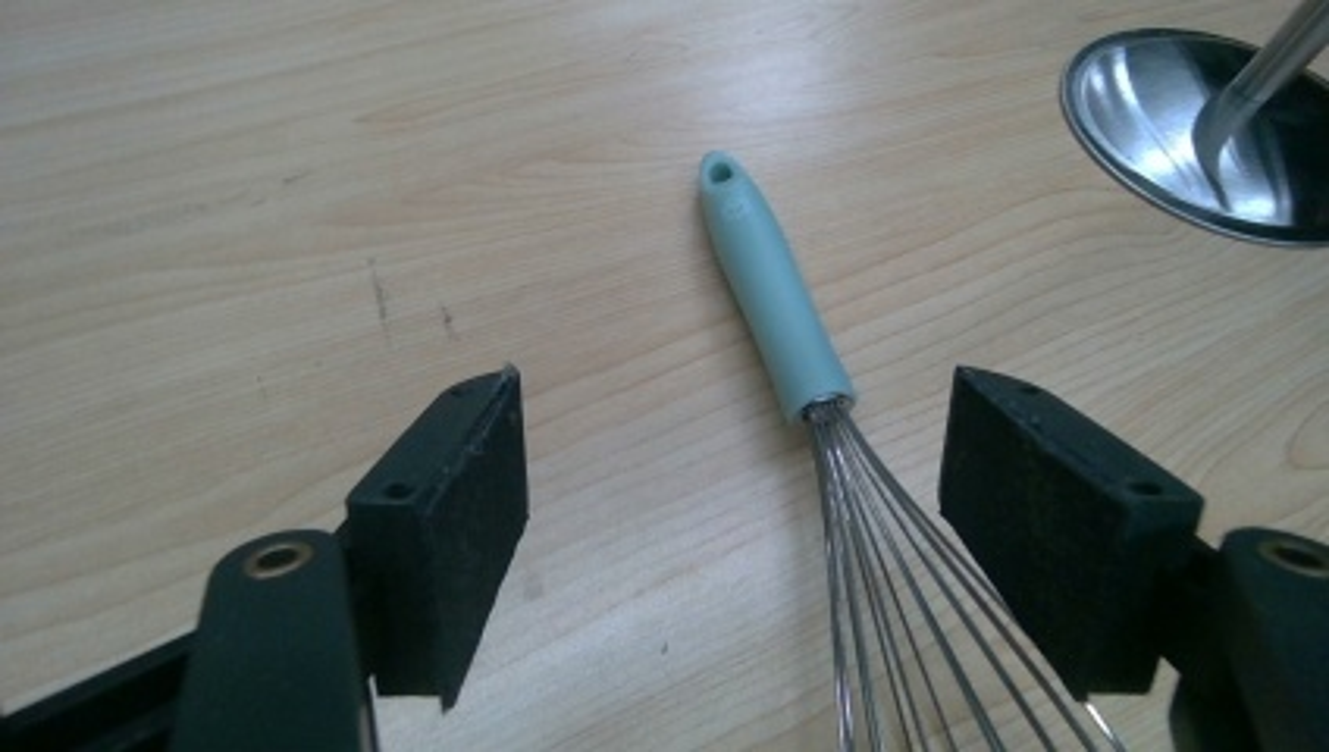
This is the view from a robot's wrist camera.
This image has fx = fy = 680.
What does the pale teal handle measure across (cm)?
around 2.3 centimeters

